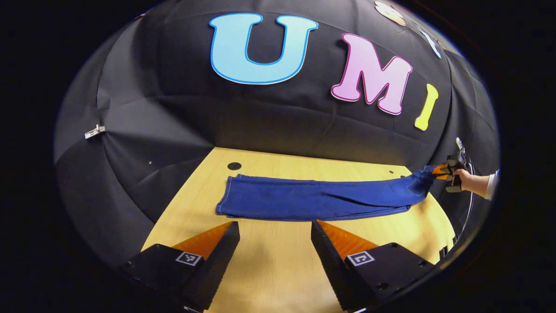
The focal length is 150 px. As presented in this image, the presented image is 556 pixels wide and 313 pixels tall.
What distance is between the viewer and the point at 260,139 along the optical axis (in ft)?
1.780

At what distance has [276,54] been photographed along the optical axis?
31.1cm

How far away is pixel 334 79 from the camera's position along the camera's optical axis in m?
0.360

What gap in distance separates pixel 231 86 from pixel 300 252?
1.684 ft

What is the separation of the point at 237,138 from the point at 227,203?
0.290 m

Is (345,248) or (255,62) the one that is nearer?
(345,248)

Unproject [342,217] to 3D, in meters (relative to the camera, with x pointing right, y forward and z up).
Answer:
(0.175, 0.344, -0.187)

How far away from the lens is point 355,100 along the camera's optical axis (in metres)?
0.394

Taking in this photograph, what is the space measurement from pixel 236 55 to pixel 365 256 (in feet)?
1.566

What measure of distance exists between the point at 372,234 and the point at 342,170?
31.4cm

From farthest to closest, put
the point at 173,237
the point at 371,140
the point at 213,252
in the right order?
1. the point at 371,140
2. the point at 173,237
3. the point at 213,252

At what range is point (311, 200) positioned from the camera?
1.320 feet

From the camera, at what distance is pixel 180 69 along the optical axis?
314 mm

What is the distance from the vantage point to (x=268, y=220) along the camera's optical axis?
32.7cm

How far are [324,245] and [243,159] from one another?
0.487 metres

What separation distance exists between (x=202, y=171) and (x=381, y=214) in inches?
23.86

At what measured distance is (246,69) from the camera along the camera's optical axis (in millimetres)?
333

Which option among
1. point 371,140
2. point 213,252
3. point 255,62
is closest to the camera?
point 213,252

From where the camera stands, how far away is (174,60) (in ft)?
0.941

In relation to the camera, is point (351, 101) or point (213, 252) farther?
point (351, 101)

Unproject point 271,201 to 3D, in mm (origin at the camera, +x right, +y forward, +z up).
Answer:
(-16, 386, -139)

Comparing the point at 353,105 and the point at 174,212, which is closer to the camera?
the point at 174,212

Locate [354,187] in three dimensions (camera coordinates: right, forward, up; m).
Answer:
(0.265, 0.464, -0.124)
